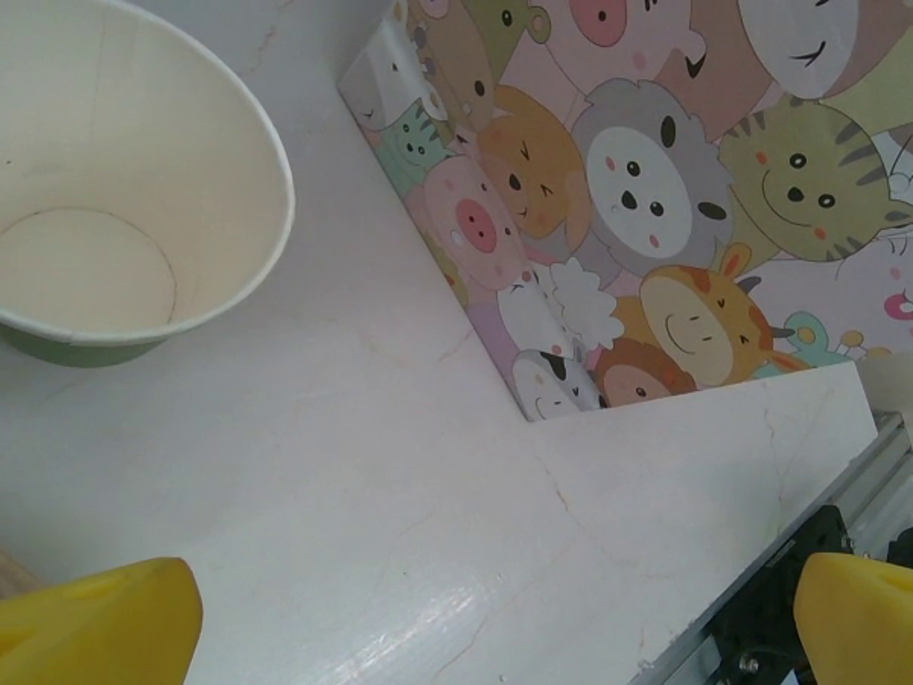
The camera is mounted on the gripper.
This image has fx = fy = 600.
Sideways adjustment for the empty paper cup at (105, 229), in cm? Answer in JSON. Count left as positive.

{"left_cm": 15.1}

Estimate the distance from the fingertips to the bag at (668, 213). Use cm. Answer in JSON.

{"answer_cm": 16.4}

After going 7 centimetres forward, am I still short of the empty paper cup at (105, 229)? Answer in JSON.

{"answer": true}

